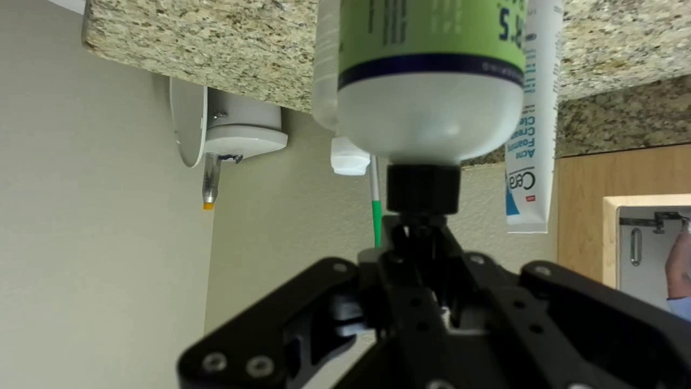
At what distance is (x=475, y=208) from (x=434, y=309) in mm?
610

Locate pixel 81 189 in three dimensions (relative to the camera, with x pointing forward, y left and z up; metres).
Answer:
(1.344, 0.894, 0.022)

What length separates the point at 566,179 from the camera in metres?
0.539

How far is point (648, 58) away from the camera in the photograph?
418 mm

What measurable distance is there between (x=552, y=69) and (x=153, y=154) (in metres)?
1.540

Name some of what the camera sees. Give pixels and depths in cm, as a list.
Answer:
- white squeeze tube (542, 121): 26.9 cm

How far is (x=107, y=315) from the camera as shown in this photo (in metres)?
1.431

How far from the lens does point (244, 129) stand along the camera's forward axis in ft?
3.781

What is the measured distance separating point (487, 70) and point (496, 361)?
80 millimetres

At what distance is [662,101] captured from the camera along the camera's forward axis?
461 millimetres

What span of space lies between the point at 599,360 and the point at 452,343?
4.8 centimetres

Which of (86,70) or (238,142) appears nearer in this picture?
(238,142)

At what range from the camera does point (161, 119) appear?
1.556m

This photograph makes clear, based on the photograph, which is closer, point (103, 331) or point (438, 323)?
point (438, 323)

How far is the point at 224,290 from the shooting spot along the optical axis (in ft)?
5.156

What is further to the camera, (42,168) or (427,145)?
(42,168)

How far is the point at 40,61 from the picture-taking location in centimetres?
124.2

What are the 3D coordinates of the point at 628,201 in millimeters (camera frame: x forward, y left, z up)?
(485, -346, -6)
